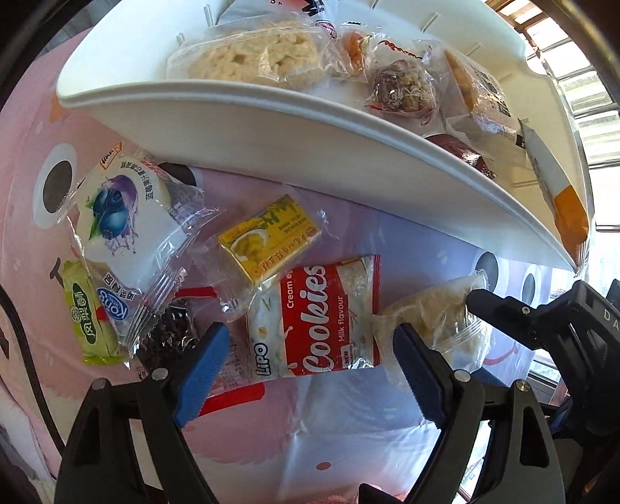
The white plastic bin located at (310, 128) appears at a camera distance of 50 millimetres.
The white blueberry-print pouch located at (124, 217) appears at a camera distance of 78 millimetres.
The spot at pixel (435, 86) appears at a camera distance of 109 millimetres.
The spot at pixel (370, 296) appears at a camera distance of 123 millimetres.
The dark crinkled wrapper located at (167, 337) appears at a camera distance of 103 millimetres.
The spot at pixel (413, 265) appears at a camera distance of 143 millimetres.
